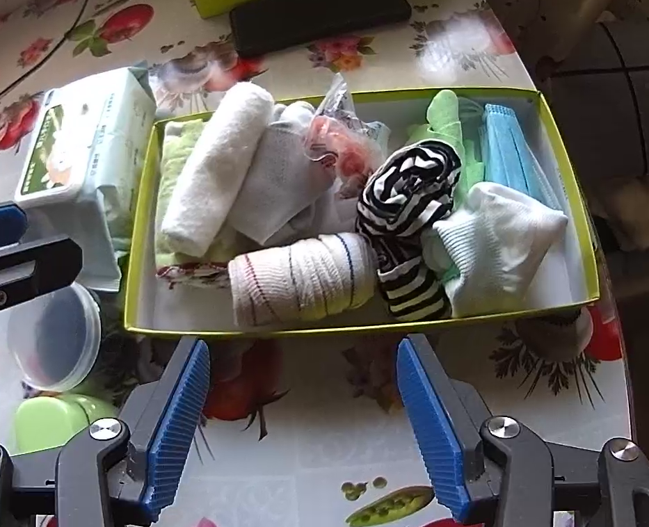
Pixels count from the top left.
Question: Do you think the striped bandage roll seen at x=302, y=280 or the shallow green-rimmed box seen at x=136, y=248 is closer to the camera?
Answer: It's the striped bandage roll.

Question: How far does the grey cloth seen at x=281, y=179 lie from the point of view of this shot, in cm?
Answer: It's roughly 23.7 cm from the lens.

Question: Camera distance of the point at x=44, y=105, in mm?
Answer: Around 275 mm.

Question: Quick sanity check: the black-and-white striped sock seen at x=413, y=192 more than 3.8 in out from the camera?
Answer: yes

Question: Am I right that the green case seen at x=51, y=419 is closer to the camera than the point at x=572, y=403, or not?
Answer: yes

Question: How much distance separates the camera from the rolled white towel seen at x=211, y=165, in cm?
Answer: Roughly 21.8 cm.

